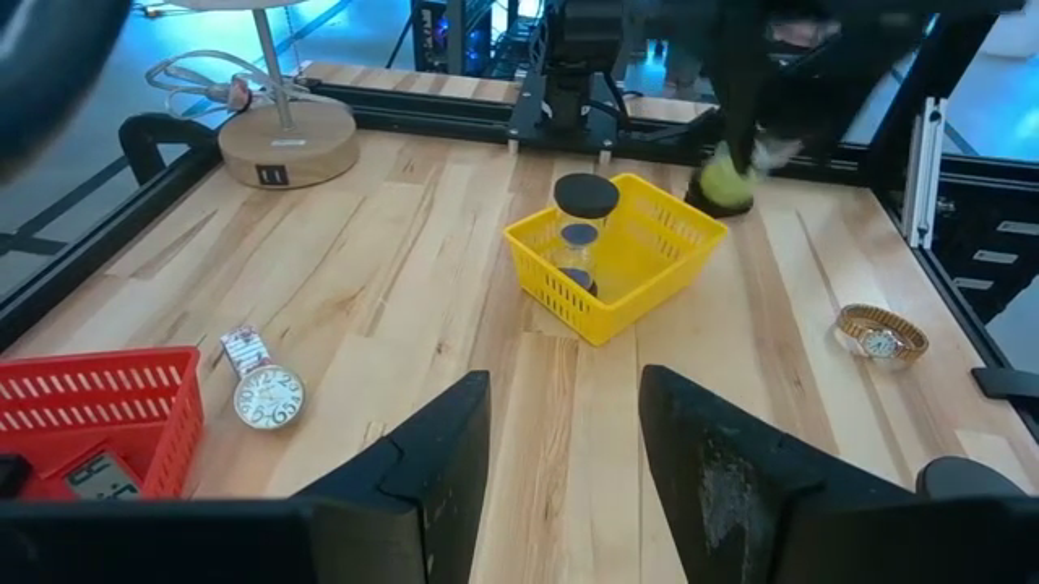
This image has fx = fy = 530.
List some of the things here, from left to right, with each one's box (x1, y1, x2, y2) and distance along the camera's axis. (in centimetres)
- red plastic basket: [0, 347, 203, 500], 32.0 cm
- digital device: [63, 451, 141, 500], 29.1 cm
- lamp with wooden base: [170, 0, 359, 188], 53.6 cm
- gold wristwatch: [221, 326, 305, 430], 32.7 cm
- yellow plastic basket: [505, 174, 727, 346], 47.4 cm
- clear jar: [552, 174, 619, 295], 36.3 cm
- black round object: [554, 174, 619, 219], 36.7 cm
- gold wristwatch: [836, 303, 929, 363], 40.6 cm
- black round object: [916, 456, 1026, 500], 22.5 cm

